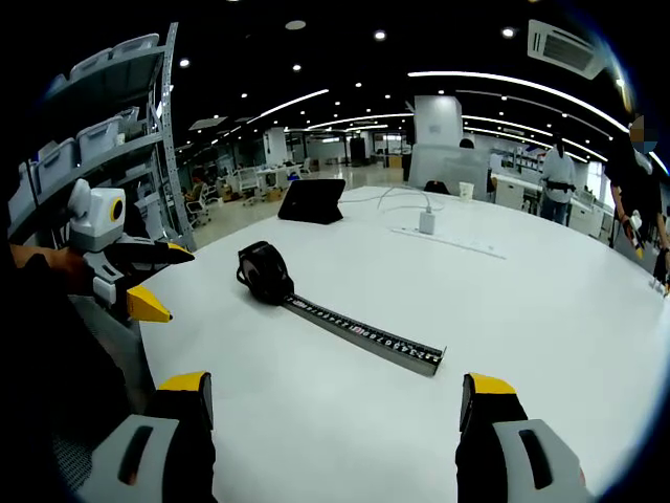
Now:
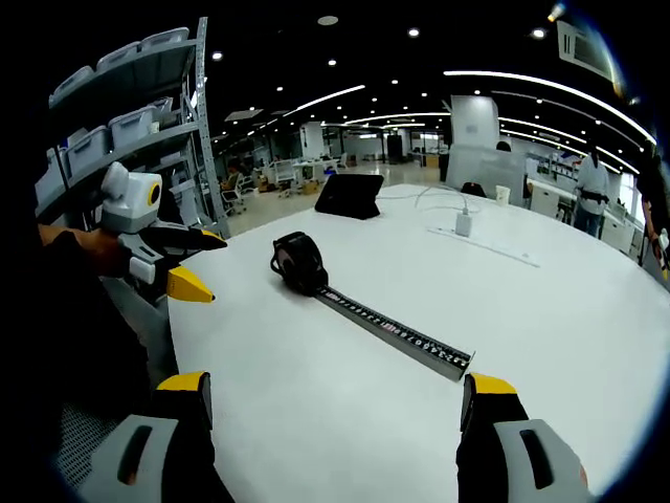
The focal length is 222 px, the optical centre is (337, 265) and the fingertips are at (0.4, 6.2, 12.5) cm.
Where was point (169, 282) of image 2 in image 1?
[128, 302]
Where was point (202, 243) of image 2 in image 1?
[169, 257]
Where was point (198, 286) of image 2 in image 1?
[155, 306]
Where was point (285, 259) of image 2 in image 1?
[250, 269]
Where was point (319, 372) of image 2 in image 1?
[293, 380]
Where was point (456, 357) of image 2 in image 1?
[428, 354]
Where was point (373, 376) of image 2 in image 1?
[347, 380]
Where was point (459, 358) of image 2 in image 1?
[431, 354]
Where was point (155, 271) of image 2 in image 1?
[115, 292]
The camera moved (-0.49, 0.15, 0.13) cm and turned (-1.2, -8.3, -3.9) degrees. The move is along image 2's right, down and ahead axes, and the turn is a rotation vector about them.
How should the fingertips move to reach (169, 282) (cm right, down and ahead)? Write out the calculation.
Same point in image 1: (128, 302)
Lens distortion: too large to triangulate
Estimated depth ≈ 15.9 cm
Right of the camera ≈ -15.3 cm
Down from the camera ≈ 1.5 cm
Offset = (right, down, depth) - fingertips = (-15.3, 1.5, 15.9) - (0.4, 6.2, 12.5) = (-15.7, -4.7, 3.4) cm
Between the fingers? no
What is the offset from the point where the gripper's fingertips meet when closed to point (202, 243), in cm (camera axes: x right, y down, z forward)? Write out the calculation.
Same point in image 1: (169, 257)
Lens distortion: too large to triangulate
Estimated depth ≈ 27.8 cm
Right of the camera ≈ -19.6 cm
Down from the camera ≈ -3.2 cm
Offset = (right, down, depth) - fingertips = (-19.6, -3.2, 27.8) - (0.4, 6.2, 12.5) = (-20.0, -9.4, 15.3) cm
Between the fingers? no
